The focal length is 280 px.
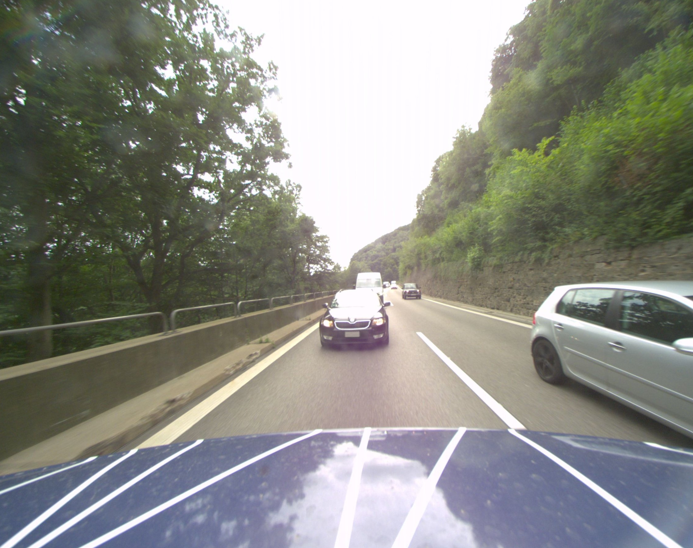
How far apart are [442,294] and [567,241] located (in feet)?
52.8

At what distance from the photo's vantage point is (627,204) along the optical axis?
22.4 feet

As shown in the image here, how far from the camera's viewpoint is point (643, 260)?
613cm

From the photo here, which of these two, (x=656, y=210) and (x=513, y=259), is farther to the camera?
(x=513, y=259)

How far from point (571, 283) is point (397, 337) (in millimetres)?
5821

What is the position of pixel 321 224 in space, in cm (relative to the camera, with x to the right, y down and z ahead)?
(-481, -1012, 5981)

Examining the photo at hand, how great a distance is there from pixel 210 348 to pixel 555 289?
10426 mm

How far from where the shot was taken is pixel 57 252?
890cm

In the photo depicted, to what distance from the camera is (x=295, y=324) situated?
39.3ft

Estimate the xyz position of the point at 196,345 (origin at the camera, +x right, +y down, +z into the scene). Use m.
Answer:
(-2.78, 1.35, 5.43)

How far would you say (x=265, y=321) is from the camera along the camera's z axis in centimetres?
884

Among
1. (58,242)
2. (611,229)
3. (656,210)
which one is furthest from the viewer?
(58,242)

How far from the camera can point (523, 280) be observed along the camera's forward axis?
1128cm

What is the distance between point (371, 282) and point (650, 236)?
17.3 meters

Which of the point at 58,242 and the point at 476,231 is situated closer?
the point at 58,242

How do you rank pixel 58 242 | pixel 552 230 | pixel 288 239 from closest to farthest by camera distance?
1. pixel 58 242
2. pixel 552 230
3. pixel 288 239

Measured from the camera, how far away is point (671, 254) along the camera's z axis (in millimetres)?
5517

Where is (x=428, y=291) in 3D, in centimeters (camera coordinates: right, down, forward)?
(966, 203, 3153)

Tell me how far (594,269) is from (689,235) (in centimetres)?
216

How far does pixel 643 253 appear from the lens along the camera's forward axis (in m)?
6.18

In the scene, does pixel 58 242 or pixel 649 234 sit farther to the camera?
pixel 58 242

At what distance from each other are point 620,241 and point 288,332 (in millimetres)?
10036

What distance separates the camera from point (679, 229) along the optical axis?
5.46 meters
